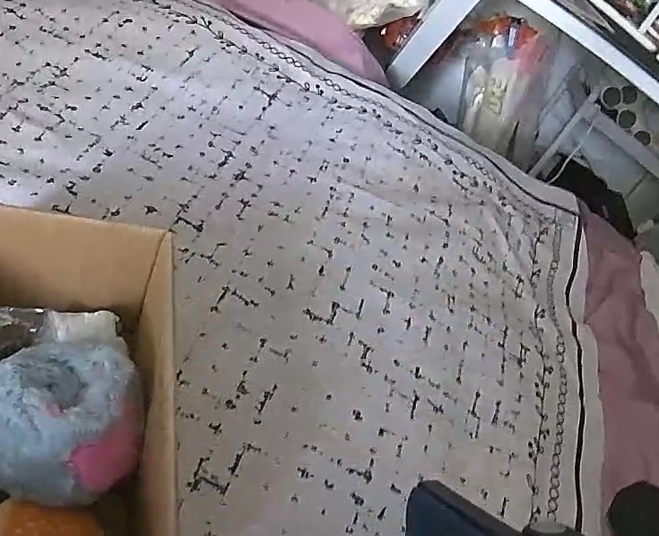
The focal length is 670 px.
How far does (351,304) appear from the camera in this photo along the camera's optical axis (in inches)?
20.54

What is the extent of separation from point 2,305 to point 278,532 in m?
0.212

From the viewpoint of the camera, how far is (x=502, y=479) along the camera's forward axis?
0.481m

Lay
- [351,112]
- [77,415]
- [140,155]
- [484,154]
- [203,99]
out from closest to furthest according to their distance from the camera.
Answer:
[77,415], [140,155], [203,99], [351,112], [484,154]

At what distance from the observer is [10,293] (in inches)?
13.99

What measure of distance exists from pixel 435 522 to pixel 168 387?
0.190 m

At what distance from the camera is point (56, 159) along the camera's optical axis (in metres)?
0.497

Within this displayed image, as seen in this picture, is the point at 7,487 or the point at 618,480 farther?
the point at 618,480

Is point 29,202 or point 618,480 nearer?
point 29,202

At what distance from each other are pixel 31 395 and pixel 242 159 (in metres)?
0.371

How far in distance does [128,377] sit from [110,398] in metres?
0.017

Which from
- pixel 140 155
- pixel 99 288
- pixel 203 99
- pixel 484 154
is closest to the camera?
pixel 99 288

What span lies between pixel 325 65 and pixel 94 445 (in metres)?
0.637

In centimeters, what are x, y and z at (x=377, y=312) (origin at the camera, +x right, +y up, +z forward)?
(3.8, -3.5, 52.8)

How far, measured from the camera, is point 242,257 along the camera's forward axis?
49.8cm

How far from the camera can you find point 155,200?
507 millimetres

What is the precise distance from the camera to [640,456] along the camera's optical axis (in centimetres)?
56.9

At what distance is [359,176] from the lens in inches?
26.03

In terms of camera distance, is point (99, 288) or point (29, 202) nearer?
point (99, 288)

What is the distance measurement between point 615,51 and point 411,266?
0.464m

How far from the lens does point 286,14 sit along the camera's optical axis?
2.862ft

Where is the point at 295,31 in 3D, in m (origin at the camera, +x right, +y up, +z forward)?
(-0.036, 0.321, 0.869)

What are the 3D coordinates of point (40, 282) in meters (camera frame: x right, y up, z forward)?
(-0.164, -0.007, 0.355)
